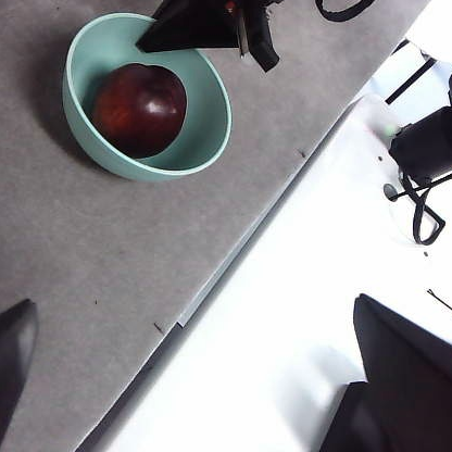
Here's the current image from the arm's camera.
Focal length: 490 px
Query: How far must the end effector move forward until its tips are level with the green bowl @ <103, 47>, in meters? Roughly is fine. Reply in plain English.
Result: The gripper's remaining advance to be level with the green bowl @ <103, 47> is 0.26 meters.
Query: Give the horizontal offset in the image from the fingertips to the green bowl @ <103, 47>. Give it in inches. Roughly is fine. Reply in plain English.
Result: The lateral move that lines the hand up with the green bowl @ <103, 47> is 3 inches left.
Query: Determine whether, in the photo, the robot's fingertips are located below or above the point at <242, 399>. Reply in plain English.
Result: In the photo, the robot's fingertips are above the point at <242, 399>.
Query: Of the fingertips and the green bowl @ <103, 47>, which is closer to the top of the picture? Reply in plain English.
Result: The green bowl @ <103, 47> is nearer the top of the picture than the fingertips.
